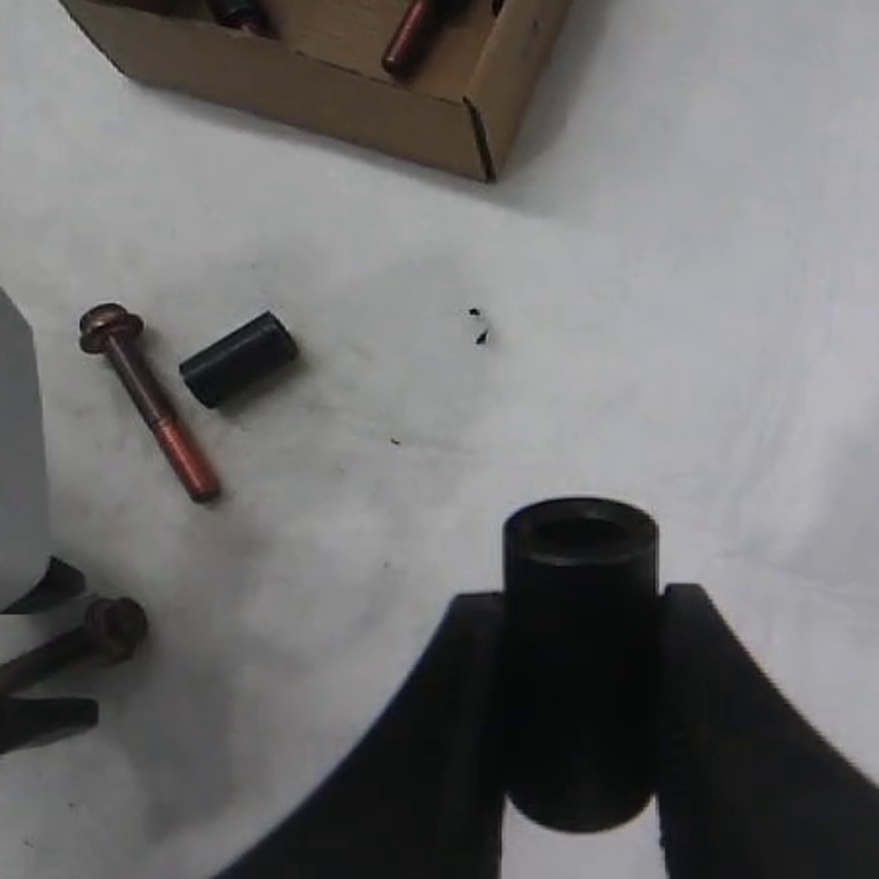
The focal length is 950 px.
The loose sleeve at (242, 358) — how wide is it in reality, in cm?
Around 1.9 cm across.
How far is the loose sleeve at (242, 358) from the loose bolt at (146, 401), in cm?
About 3.3 cm.
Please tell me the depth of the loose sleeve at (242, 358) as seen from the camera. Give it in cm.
31.2 cm from the camera.
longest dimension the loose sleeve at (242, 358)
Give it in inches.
It measures roughly 1.4 in.
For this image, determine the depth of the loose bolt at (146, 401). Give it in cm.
I'd estimate 31.1 cm.
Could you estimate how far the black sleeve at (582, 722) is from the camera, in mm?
Approximately 102 mm.
